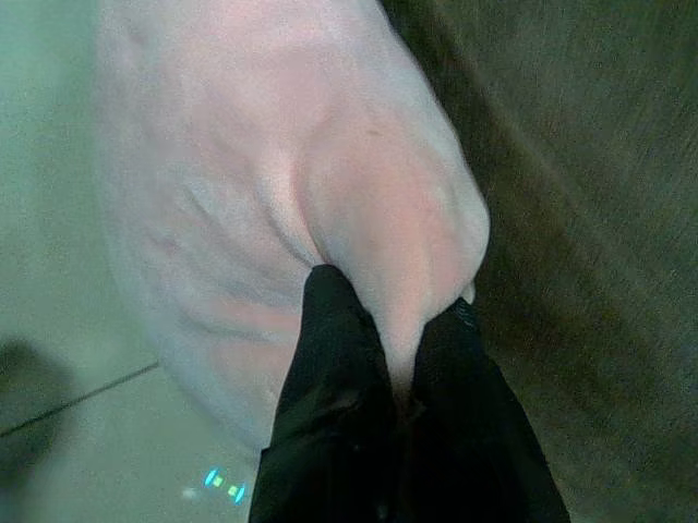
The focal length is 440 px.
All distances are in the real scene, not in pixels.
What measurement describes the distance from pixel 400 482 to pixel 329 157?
0.06 metres

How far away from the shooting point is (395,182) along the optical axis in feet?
0.26

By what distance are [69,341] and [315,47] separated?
1.412 ft

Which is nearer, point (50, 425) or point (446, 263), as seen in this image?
point (446, 263)

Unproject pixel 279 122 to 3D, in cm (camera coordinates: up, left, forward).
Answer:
(3.3, 1.7, 10.6)

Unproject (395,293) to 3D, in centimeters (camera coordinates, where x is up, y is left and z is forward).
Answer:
(-0.5, -0.7, 6.8)

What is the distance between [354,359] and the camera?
62 mm

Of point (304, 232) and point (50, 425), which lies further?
point (50, 425)

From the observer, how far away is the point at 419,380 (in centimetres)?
6.4

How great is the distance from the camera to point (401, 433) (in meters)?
0.06

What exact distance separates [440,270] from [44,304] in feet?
1.56

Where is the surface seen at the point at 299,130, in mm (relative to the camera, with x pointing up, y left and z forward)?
(30, 12, 102)

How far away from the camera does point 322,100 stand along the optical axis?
0.10 meters

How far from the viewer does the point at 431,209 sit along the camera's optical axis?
7.7 cm

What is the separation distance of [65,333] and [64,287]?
46mm

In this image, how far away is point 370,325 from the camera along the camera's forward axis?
67mm

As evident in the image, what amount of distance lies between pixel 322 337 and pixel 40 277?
47.3 cm

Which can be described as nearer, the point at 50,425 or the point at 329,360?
the point at 329,360

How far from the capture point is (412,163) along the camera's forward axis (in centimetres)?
8.4

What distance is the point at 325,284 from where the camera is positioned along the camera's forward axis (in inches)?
3.00

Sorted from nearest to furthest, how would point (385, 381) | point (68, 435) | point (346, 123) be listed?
point (385, 381) < point (346, 123) < point (68, 435)

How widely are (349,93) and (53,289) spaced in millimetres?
447

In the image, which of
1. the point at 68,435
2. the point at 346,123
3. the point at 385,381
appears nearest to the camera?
the point at 385,381
